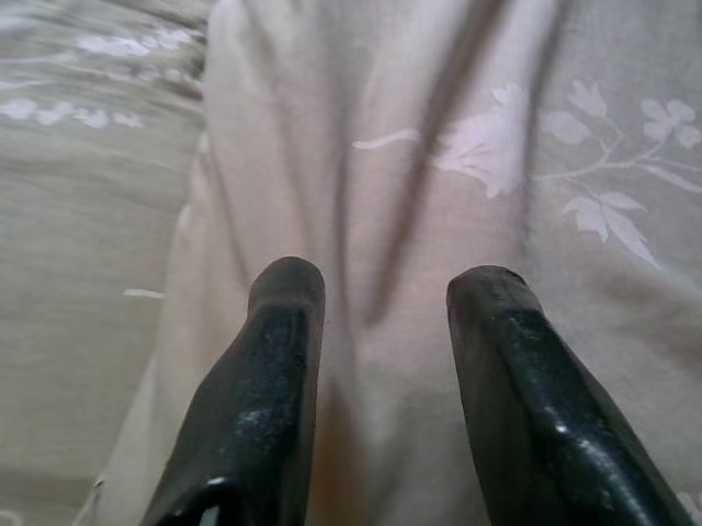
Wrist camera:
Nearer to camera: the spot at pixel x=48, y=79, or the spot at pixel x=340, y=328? spot at pixel x=340, y=328
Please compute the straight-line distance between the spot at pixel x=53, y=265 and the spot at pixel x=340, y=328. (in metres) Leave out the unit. 0.160
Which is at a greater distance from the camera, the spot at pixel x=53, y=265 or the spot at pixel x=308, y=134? spot at pixel x=53, y=265
